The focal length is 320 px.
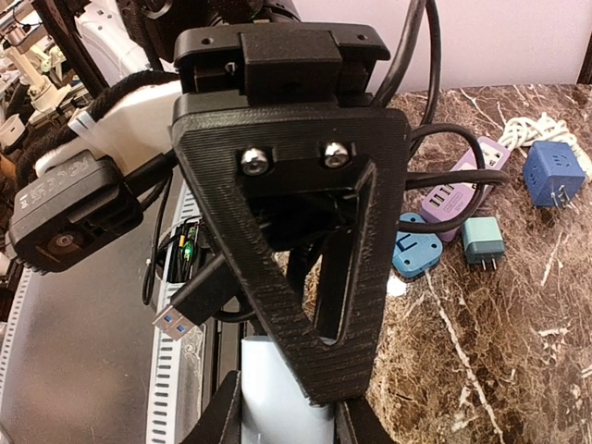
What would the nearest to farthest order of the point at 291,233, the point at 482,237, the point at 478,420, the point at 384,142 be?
the point at 384,142 → the point at 291,233 → the point at 478,420 → the point at 482,237

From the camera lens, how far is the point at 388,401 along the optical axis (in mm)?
252

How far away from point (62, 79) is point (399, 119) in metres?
1.288

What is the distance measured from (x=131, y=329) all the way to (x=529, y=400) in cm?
45.5

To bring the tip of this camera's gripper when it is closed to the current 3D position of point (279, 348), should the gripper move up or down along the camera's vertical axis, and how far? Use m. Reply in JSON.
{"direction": "up", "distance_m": 0.022}

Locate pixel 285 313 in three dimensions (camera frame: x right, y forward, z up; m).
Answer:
(0.000, 0.074, -0.021)

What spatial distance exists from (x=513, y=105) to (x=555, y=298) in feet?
1.109

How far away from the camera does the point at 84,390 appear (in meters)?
0.317

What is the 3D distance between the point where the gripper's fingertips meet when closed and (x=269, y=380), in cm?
2.0

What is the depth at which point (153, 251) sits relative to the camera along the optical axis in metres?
0.404

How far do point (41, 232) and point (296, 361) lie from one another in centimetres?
9.2

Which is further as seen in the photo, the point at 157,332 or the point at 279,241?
the point at 157,332

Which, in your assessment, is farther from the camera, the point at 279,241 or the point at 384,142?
the point at 279,241

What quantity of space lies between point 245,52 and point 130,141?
53mm

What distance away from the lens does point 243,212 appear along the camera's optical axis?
0.246 ft

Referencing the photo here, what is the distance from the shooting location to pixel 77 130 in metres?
0.091

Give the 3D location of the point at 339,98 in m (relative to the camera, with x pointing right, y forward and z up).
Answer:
(0.017, 0.098, 0.041)

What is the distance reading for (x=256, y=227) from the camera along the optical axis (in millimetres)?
75

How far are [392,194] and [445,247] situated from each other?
0.286m

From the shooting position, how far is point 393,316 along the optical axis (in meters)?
0.297

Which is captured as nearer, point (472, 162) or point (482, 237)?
point (482, 237)

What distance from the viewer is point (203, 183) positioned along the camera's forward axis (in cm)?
7.4

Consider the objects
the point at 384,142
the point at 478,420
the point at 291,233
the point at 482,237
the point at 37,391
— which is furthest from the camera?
the point at 37,391

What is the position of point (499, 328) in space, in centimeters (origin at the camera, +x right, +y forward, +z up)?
(21.4, 25.8, -10.7)

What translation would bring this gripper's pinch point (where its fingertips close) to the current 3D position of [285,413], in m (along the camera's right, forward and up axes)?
(-0.001, -0.020, 0.002)

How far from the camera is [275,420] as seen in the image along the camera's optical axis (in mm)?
73

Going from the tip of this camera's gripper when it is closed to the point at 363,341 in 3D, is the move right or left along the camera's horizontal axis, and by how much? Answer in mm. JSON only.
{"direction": "right", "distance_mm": 19}
